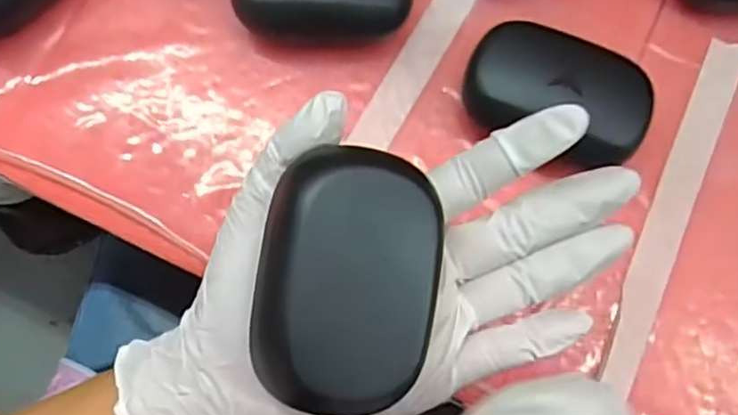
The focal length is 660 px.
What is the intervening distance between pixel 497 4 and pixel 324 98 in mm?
162

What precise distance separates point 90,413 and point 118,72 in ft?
0.545

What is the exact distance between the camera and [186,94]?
0.325 m

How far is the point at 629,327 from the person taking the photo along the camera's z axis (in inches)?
12.13

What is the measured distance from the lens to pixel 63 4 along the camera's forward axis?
33.2cm

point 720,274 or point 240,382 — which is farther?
point 720,274

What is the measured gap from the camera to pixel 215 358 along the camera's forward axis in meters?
0.223

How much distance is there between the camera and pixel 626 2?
33.7 cm

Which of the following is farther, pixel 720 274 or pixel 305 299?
pixel 720 274

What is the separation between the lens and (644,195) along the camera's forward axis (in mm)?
322

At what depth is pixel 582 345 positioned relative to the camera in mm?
307

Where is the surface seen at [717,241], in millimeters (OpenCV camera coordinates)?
(169, 17, 317)

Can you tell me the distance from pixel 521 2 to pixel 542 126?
138mm

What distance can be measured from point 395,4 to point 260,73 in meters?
0.075

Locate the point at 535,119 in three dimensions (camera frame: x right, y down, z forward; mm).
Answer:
(57, -30, 225)

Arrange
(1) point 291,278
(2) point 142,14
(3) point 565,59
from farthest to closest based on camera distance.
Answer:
(2) point 142,14 > (3) point 565,59 > (1) point 291,278

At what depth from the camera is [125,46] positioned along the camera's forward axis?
12.94 inches

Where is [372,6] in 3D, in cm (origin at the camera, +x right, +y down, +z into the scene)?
(0.2, -9.3, 30.8)

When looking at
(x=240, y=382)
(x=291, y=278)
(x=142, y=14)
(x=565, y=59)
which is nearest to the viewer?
(x=291, y=278)

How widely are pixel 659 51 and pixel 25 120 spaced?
1.049 ft

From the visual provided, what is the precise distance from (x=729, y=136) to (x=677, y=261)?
69 mm

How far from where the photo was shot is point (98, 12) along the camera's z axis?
1.094 ft

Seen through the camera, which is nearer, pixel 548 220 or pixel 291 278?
pixel 291 278
